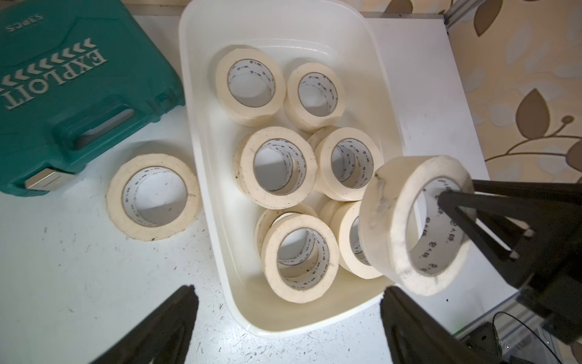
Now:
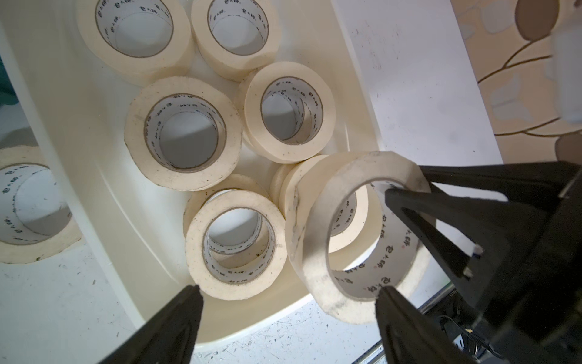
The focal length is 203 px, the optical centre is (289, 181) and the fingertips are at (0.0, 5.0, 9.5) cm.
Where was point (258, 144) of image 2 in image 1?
[325, 183]
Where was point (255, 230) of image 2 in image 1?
[304, 250]
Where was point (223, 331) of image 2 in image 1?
[279, 326]
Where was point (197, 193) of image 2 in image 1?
[273, 211]
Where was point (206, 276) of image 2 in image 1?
[277, 277]
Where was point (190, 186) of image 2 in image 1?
[277, 205]
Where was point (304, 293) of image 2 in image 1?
[342, 310]
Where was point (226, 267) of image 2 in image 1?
[283, 275]
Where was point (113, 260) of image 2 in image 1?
[221, 249]
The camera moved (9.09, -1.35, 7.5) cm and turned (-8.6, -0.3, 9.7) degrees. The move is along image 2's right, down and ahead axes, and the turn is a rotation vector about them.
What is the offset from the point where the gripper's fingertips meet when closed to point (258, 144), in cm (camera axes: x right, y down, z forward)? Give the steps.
In image 1: (325, 183)
Lens distortion: small
With the camera's turn undone = (325, 183) rotated by (8.6, 0.3, -9.7) degrees = (324, 146)
Shift in x = 324 - 258 = 66 px
Pixels from centre = 324 - 289 = 35 px
Depth = (focal length · move right - pixels from centre · move ahead) / shift = (203 · 9.09 - 35 · 7.5) / 66 = (1845.27 - 262.5) / 66 = 1582.77 / 66 = 24.0 cm
Right of the camera ≈ -3.8 cm
Down from the camera ≈ -4.1 cm
Offset = (right, down, depth) - fingertips = (-3.8, -4.1, 24.0) - (0.0, 5.0, 9.5) = (-3.8, -9.1, 14.5) cm
Would closing now pinch that exact spot? no
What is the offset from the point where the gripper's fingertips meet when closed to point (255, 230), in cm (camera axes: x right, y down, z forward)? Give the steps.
In image 1: (304, 250)
Lens distortion: small
With the camera's turn undone = (304, 250) rotated by (8.6, 0.3, -9.7) degrees = (313, 214)
Shift in x = 313 - 255 = 58 px
Pixels from centre = 313 - 289 = 24 px
Depth = (focal length · move right - pixels from centre · move ahead) / shift = (203 · 9.09 - 24 · 7.5) / 58 = (1845.27 - 180) / 58 = 1665.27 / 58 = 28.7 cm
Right of the camera ≈ -4.8 cm
Down from the camera ≈ 6.6 cm
Offset = (right, down, depth) - fingertips = (-4.8, 6.6, 28.7) - (0.0, 5.0, 9.5) = (-4.8, 1.6, 19.2) cm
Would closing now pinch that exact spot? no
